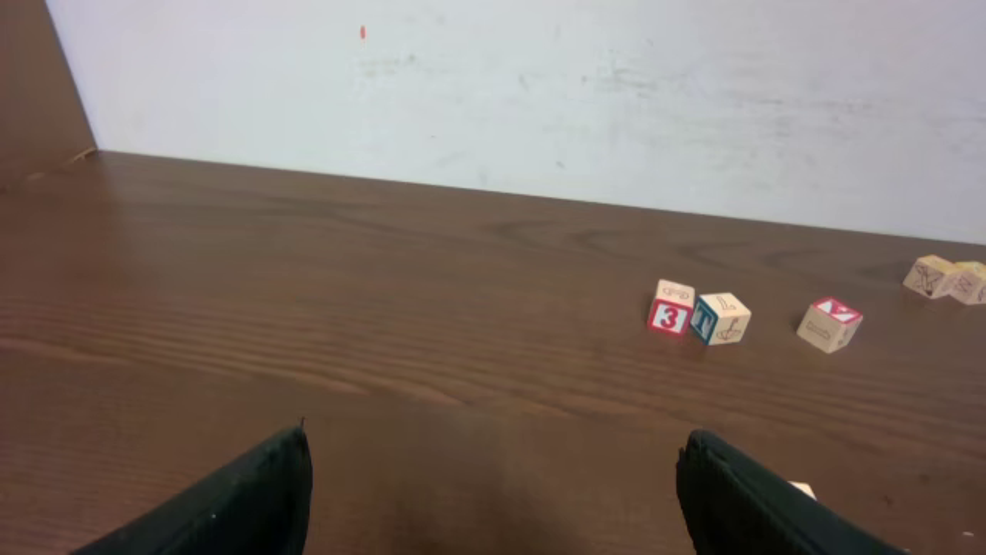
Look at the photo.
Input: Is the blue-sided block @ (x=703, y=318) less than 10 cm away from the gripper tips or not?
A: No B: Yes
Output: A
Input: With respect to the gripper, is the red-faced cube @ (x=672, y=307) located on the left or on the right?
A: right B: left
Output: A
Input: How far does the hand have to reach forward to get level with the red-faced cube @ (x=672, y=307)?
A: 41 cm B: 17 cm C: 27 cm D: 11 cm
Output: C
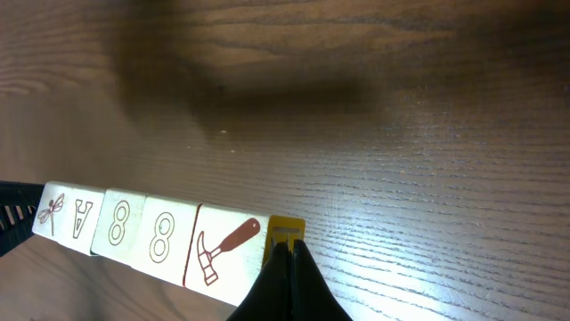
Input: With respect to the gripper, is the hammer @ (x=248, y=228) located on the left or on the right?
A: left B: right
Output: A
